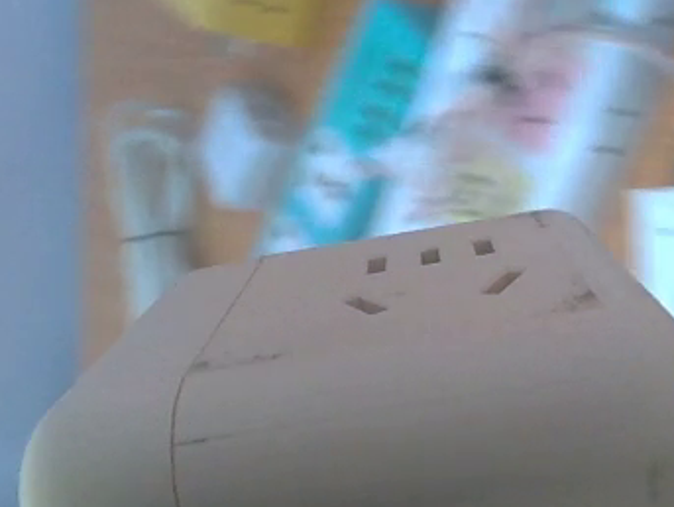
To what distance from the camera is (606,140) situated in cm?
24.2

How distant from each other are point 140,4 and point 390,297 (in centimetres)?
53.9

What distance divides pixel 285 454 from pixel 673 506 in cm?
3.2

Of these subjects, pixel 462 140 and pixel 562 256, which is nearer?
pixel 562 256

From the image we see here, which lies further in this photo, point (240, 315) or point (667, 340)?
point (240, 315)

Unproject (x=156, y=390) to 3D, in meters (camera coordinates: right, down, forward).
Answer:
(-0.016, 0.012, 0.070)

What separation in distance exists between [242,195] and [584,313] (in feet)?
1.202

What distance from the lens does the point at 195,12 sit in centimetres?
37.7

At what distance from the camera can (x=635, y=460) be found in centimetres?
5.9

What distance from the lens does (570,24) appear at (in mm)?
237

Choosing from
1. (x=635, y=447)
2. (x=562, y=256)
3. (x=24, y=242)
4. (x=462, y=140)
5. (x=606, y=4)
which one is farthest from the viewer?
(x=24, y=242)

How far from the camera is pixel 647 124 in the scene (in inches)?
9.80

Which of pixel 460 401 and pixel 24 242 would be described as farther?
pixel 24 242

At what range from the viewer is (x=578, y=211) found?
25.2 centimetres

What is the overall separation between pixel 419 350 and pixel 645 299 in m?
0.022

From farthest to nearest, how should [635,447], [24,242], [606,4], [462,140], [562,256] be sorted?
1. [24,242]
2. [462,140]
3. [606,4]
4. [562,256]
5. [635,447]

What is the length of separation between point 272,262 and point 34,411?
70.8 centimetres

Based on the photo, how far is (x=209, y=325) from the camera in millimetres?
84

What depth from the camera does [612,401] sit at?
61mm

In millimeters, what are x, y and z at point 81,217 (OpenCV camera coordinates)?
(-212, -29, 676)

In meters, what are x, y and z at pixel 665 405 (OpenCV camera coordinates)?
(0.027, 0.012, 0.060)

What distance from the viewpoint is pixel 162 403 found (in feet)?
0.225
